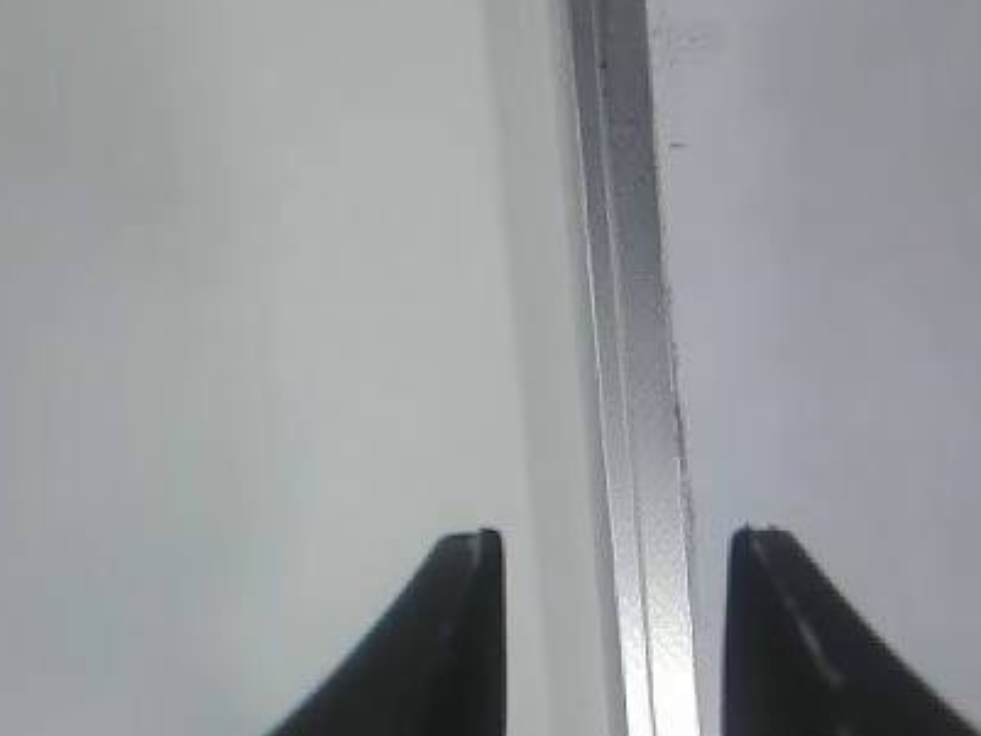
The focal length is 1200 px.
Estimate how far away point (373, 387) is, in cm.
31.4
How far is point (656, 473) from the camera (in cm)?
32.3
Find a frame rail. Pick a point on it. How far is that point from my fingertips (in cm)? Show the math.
Where the fingertips would meet: pixel (617, 619), depth ≈ 12.0 cm
Frame rail: pixel (632, 370), depth ≈ 31.7 cm
Ahead = object depth − fingertip depth = 31.7 − 12.0 = 19.7 cm
Right of the fingertips ≈ 0.8 cm
Down from the fingertips ≈ -1.4 cm
Distance = √(ahead² + right² + down²) = √(19.7² + 0.8² + (-1.4)²) = 19.8 cm
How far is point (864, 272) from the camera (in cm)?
31.7
